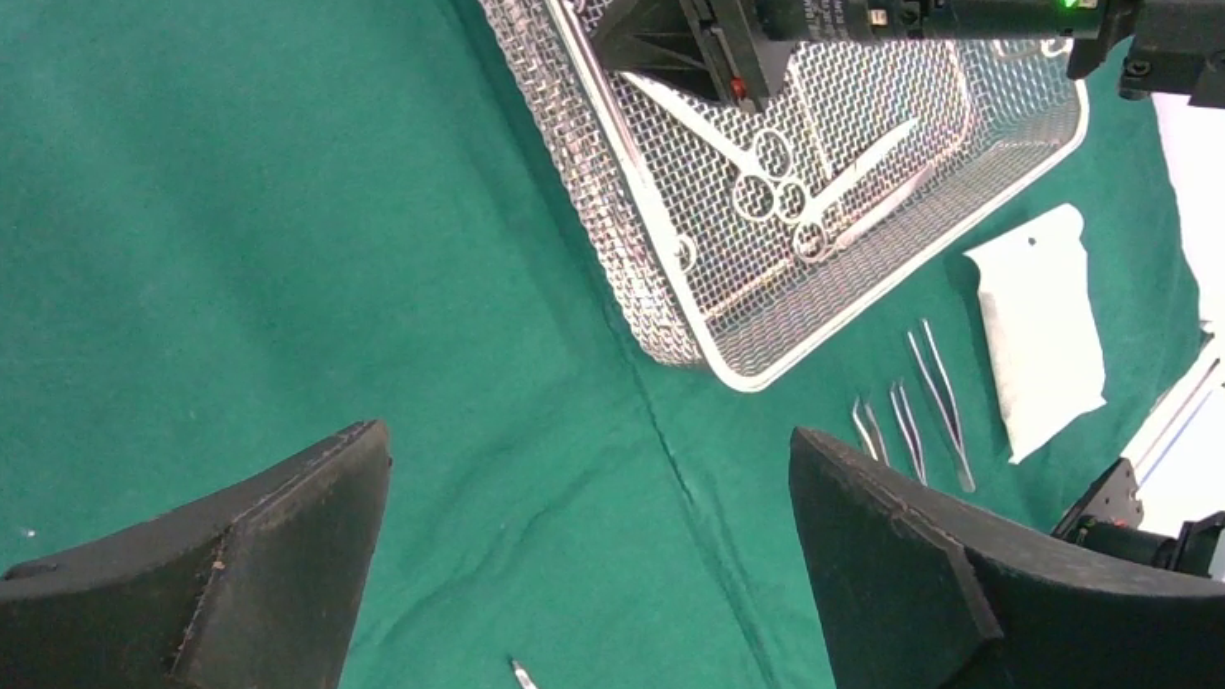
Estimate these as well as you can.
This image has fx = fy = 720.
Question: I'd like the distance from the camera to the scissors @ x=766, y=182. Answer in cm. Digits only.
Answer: 40.6

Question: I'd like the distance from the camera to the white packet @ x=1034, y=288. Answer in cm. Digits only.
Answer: 49.7

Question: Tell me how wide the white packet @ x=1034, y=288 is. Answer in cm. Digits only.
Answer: 7.6

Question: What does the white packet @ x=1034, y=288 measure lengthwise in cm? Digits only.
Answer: 15.3

